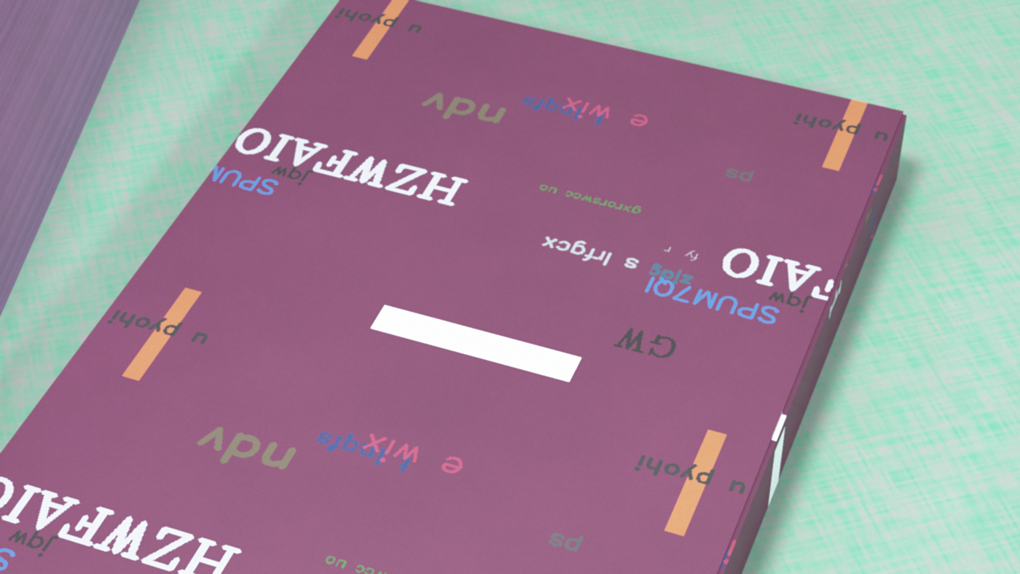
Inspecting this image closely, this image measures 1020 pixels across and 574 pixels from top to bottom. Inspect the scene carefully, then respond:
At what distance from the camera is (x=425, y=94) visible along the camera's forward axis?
570 mm

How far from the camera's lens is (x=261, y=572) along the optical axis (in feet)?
1.486

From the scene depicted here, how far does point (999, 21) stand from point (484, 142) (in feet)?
0.555

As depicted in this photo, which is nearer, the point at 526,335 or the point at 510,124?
the point at 526,335

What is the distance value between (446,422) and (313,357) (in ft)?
0.119

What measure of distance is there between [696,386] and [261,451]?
0.097 m

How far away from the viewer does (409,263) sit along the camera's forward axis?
522 millimetres

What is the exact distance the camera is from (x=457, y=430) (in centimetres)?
48.2

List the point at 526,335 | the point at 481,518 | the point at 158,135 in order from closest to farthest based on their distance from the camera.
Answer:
the point at 481,518 < the point at 526,335 < the point at 158,135

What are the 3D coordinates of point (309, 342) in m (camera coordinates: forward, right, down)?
(0.502, -0.045, 0.013)

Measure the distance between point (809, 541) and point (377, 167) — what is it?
0.143m

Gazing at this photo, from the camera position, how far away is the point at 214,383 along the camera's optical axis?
1.617ft

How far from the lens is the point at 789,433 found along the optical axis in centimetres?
50.0

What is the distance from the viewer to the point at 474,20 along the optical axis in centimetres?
59.3

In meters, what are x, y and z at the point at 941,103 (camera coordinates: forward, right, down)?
(0.604, 0.117, -0.050)

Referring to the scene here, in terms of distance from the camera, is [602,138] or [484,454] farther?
[602,138]

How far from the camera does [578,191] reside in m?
0.542

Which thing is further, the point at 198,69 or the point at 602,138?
the point at 198,69

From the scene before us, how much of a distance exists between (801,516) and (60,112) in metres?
0.220

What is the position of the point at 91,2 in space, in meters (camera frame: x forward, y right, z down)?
(0.591, -0.111, -0.076)

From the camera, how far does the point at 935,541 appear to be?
0.489m

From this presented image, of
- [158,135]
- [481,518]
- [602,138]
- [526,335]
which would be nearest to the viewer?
[481,518]

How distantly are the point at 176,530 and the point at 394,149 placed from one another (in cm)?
13.1
